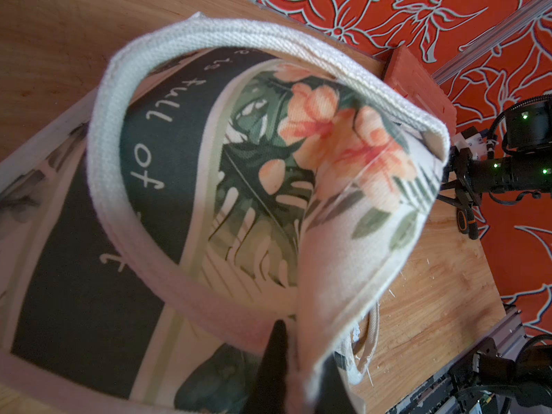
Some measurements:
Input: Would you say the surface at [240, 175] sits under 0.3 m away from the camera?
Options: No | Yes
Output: Yes
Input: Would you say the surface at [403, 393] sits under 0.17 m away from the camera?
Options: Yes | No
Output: No
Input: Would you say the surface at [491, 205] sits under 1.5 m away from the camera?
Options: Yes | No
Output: Yes
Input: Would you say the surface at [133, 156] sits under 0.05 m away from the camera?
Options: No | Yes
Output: No
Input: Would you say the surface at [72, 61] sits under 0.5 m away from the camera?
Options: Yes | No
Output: Yes
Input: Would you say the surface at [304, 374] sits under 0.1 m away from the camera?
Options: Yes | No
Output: Yes
